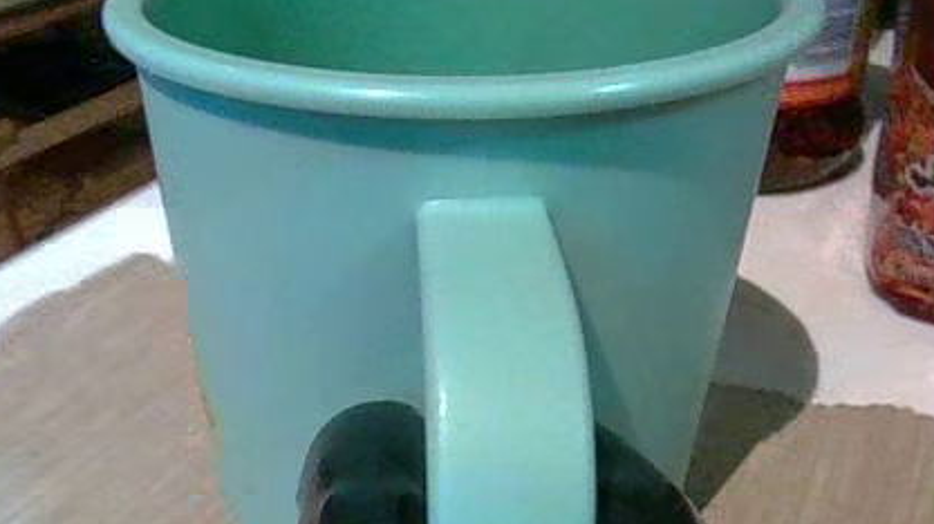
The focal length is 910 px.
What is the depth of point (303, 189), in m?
0.094
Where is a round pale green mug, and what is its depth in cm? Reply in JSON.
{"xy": [460, 153], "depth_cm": 8.6}
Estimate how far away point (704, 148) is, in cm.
9.5
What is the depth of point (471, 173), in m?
0.087
